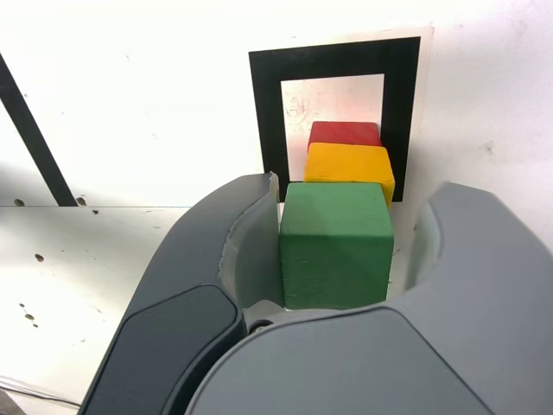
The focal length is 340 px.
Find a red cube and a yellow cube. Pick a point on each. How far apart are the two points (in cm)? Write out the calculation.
Red cube: pixel (325, 131), depth ≈ 20.7 cm
Yellow cube: pixel (331, 162), depth ≈ 17.1 cm
Gap across the image ≈ 2.4 cm
Depth gap = 20.7 − 17.1 = 3.6 cm
Straight-line distance = √(gap across the image² + depth gap²) = √(2.4² + 3.6²) = 4.3 cm
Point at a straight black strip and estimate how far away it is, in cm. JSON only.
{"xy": [14, 103], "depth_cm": 24.5}
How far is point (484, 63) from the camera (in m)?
0.184
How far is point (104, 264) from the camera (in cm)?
32.7
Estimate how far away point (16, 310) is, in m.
0.399
